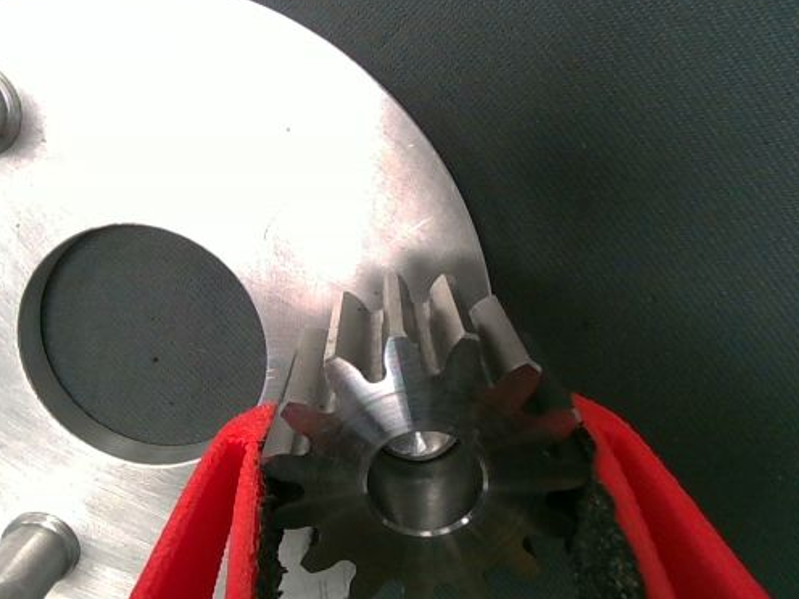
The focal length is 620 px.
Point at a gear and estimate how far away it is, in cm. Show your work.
Location: (429, 469)
Opposite edges: (350, 593), (508, 324)
Apparent size = √((508 − 350)² + (593 − 324)²) = 312 px
Actual size ≈ 4.2 cm
Distance from the camera = focal length × actual size / apparent size = 620 × 4.2 / 312 = 8.3 cm
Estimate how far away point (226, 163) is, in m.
0.109
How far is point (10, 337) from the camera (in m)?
0.120
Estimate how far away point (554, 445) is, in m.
0.078
